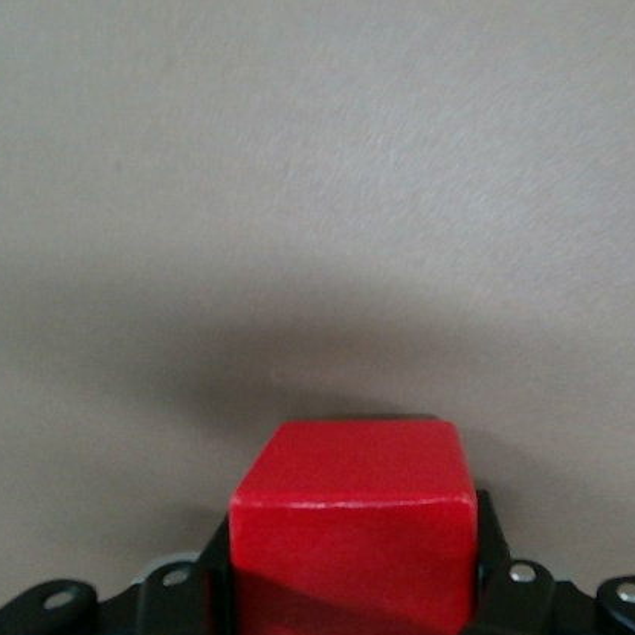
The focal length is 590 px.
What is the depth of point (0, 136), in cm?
16.3
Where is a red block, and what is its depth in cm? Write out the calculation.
Position in the image: (353, 513)
Edge pixels: (231, 538), (475, 538)
Apparent size = 475 − 231 = 244 px
Actual size ≈ 4.8 cm
Depth = focal length × actual size ÷ apparent size = 590 × 4.8 ÷ 244 = 11.6 cm
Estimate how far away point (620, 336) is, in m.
0.175
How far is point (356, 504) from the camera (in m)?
0.115
